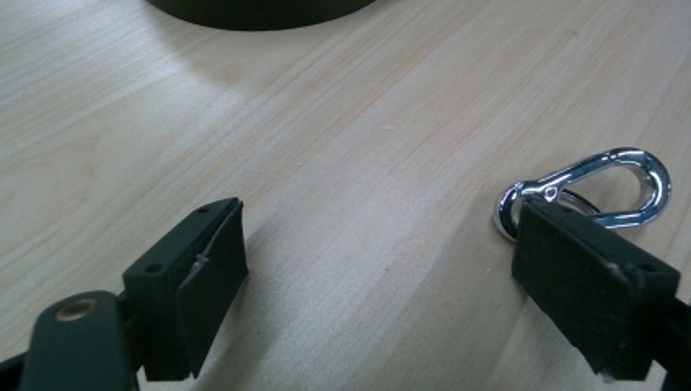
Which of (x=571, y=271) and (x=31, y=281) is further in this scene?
(x=31, y=281)

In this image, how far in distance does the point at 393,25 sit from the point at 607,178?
0.105 metres

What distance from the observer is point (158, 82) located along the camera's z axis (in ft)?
0.457

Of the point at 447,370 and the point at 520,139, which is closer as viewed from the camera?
the point at 447,370

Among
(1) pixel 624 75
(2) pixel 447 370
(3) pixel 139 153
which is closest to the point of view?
(2) pixel 447 370

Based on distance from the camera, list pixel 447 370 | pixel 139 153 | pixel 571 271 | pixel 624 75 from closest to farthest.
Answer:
pixel 571 271, pixel 447 370, pixel 139 153, pixel 624 75

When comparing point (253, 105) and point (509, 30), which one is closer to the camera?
point (253, 105)

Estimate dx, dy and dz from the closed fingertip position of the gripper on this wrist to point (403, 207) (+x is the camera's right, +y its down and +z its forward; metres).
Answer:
(0.009, -0.004, 0.001)

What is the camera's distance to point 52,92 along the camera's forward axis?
0.136 metres

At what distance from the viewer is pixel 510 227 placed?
0.110m

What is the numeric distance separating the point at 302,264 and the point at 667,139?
0.140m

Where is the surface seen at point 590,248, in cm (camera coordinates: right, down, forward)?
(4.7, 1.0, 6.7)

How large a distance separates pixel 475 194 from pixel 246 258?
0.249ft

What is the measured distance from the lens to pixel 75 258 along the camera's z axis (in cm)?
10.6

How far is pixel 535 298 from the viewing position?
0.085 m

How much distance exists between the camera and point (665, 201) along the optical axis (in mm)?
109

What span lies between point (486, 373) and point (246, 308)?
0.067 meters

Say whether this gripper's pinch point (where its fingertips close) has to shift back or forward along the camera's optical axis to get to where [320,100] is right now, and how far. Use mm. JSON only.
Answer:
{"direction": "forward", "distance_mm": 23}

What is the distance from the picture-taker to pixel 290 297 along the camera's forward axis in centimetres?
10.1

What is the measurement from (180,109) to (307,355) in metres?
0.099

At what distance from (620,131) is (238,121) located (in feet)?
0.466

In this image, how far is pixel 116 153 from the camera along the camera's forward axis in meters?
0.123

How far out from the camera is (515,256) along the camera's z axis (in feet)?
0.325

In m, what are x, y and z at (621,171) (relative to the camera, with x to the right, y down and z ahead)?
(0.096, -0.008, 0.122)

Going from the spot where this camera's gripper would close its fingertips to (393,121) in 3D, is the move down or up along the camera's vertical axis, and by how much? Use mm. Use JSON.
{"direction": "up", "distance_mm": 35}

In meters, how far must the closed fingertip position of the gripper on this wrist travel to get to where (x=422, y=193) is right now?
0.019

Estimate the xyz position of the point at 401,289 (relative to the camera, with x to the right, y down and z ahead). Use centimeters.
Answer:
(1.6, 2.7, 10.2)
